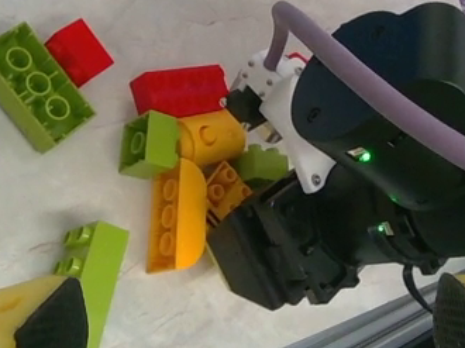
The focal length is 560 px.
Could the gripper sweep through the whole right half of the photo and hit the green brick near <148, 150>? no
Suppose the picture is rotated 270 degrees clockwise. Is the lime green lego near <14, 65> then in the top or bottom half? bottom
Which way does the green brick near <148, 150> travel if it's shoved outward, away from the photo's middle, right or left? left
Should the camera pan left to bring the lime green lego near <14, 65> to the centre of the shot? yes
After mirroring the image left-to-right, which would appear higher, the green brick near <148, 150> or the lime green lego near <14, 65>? the lime green lego
